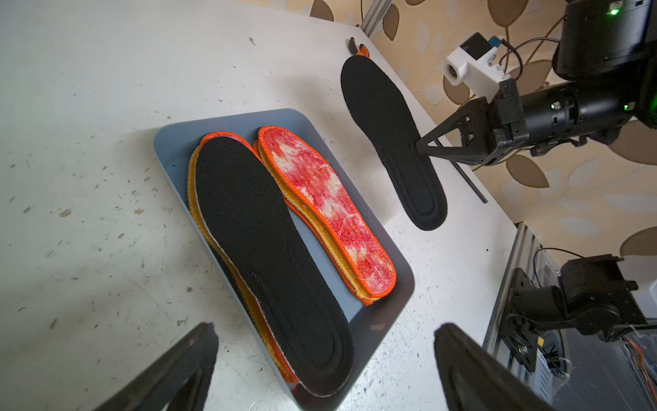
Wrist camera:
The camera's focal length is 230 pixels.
(1) If I wanted my jaws lined up with the black insole at pixel column 375, row 100, how far would I slide sideways? No need to be exact.
Solution: right 6 centimetres
(2) How far in front of the end effector tip, along its axis, is the black insole at pixel column 375, row 100? No need to be exact.
Solution: 26 centimetres
(3) Up or down from the gripper's aim in the wrist cam: how far to the black insole at pixel column 375, row 100? No need to be exact.
Solution: up 7 centimetres
